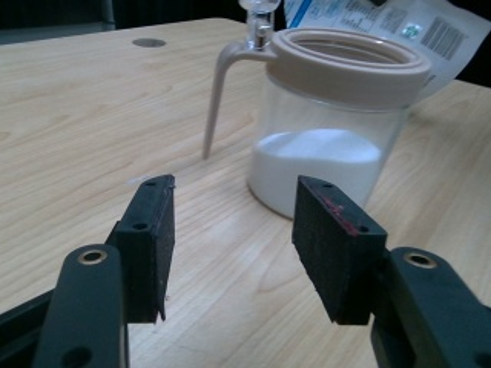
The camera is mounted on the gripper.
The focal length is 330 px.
the barcode at 442,39, width
Answer: around 0.030 m
How far does the barcode at 442,39 lie from the point of view of this shot?
Answer: around 0.295 m
